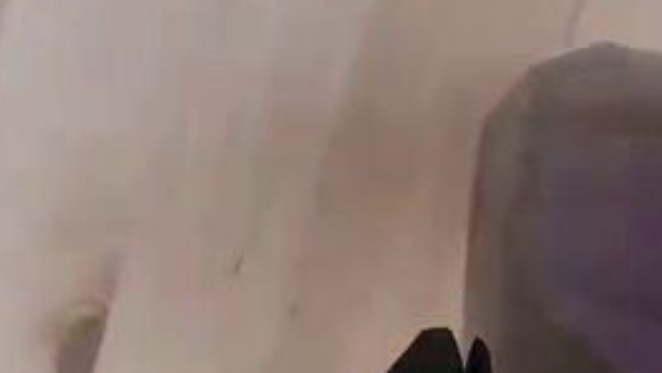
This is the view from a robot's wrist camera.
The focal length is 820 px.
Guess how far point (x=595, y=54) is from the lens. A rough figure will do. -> ~21 centimetres
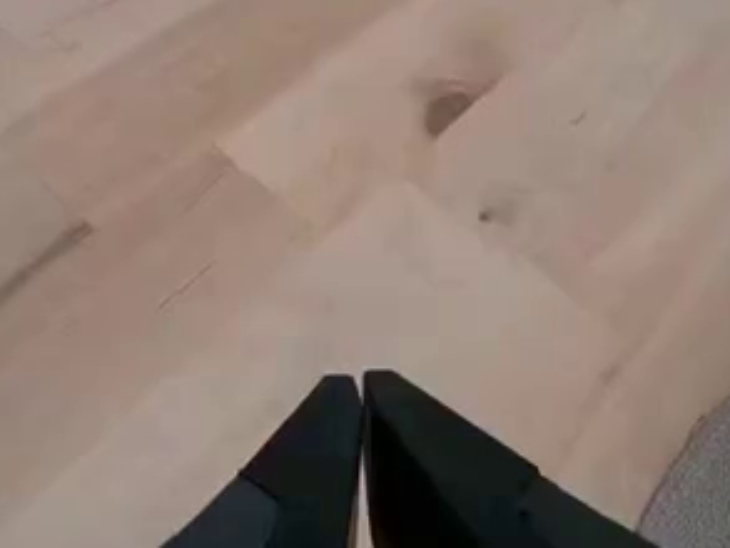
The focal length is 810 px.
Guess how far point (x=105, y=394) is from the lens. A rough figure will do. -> ~19 centimetres
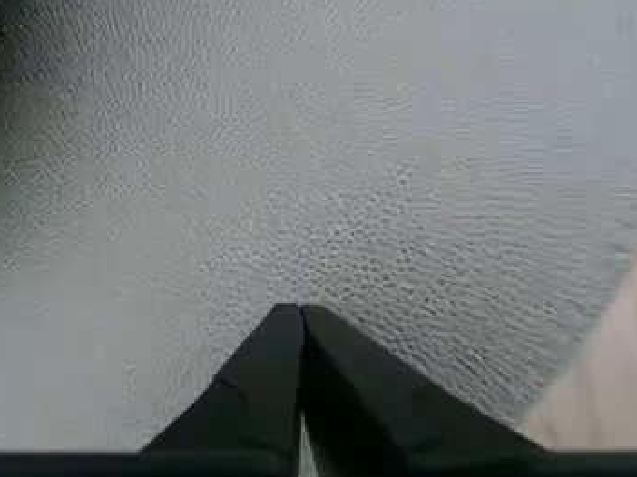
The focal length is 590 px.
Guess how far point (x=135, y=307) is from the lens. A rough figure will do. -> ~13 centimetres
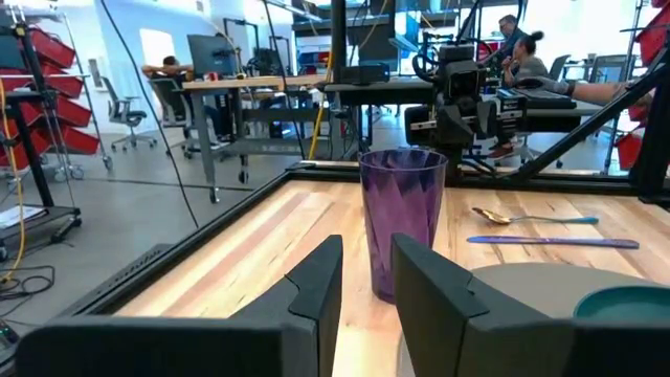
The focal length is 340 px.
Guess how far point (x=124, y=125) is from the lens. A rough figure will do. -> ~466 centimetres
